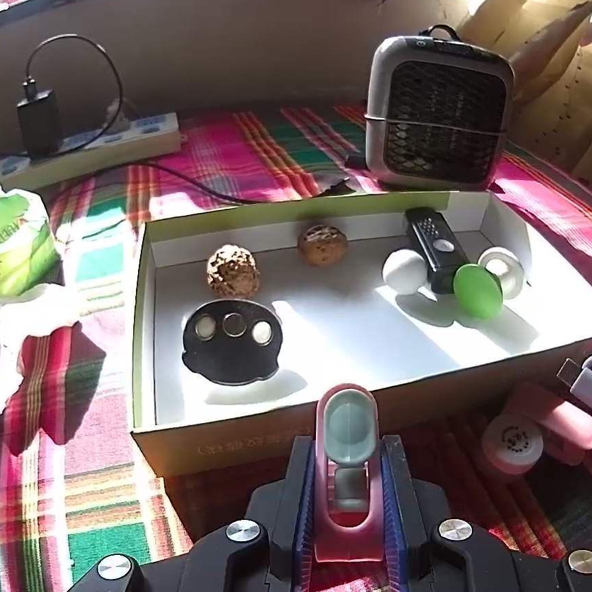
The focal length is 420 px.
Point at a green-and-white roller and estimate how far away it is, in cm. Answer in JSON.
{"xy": [478, 290], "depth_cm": 22.2}
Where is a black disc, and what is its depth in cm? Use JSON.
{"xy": [231, 341], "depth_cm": 18.6}
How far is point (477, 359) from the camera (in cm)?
21.6
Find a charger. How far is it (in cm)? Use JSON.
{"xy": [38, 123], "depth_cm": 30.5}
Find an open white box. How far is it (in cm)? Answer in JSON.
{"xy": [552, 348], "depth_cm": 17.4}
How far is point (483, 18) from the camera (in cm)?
45.8
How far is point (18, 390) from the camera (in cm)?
17.3
